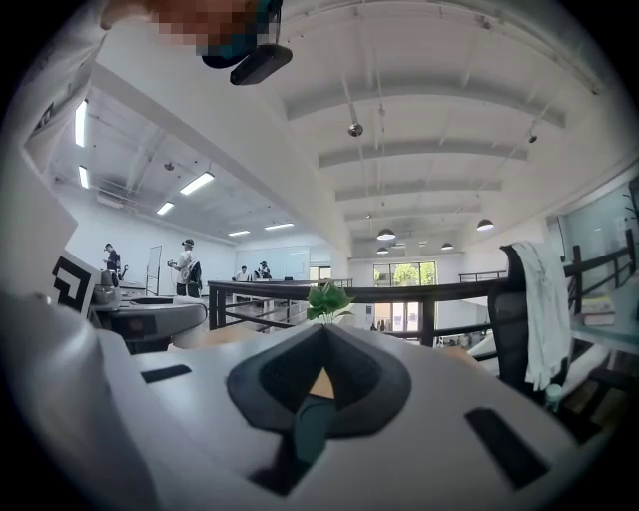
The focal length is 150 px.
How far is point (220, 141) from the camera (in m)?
1.038
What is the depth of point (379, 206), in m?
4.694
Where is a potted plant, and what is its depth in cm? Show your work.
Location: (327, 297)
Edge pixels: (307, 300), (350, 304)
Span in pixels = sqrt((350 - 307)**2 + (304 - 300)**2) = 43 px
Actual span ~ 13.9 cm
Depth = focal length * actual span / span in pixels = 150 * 13.9 / 43 = 48.5 cm
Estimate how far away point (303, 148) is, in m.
2.629
